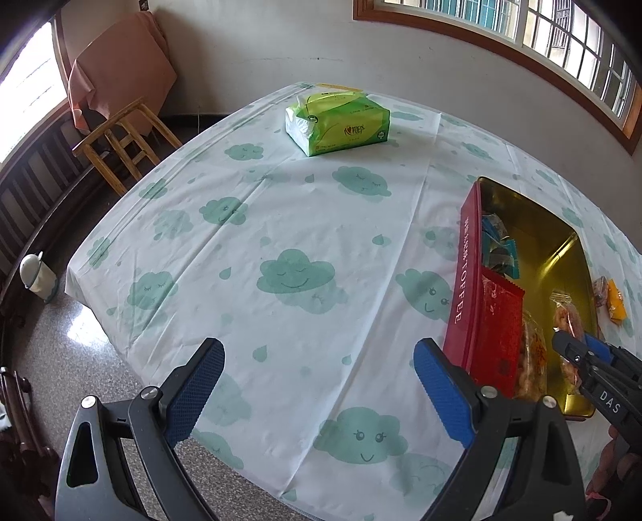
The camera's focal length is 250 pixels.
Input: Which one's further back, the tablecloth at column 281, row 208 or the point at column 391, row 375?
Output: The tablecloth at column 281, row 208
